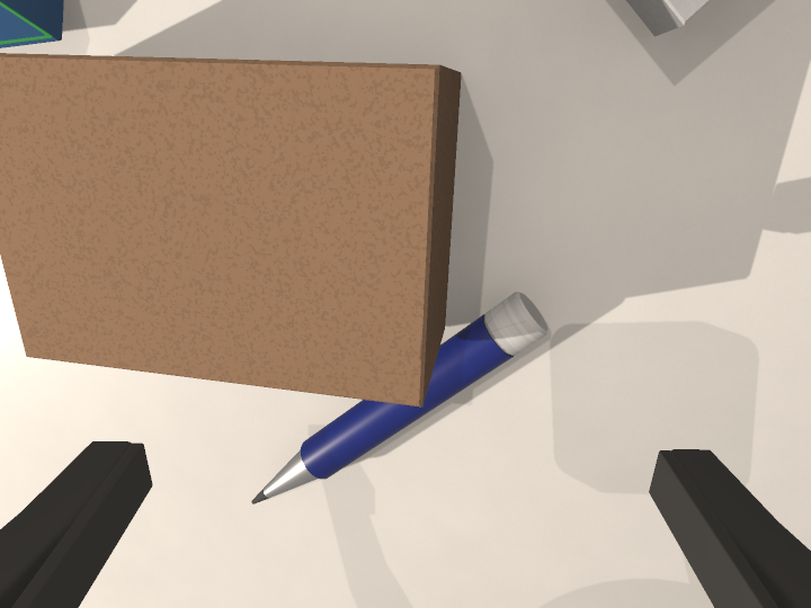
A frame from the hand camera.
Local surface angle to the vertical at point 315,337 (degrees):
90°
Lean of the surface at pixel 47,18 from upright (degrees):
0°
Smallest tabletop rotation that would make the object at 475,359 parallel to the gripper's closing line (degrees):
42°
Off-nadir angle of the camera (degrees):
24°
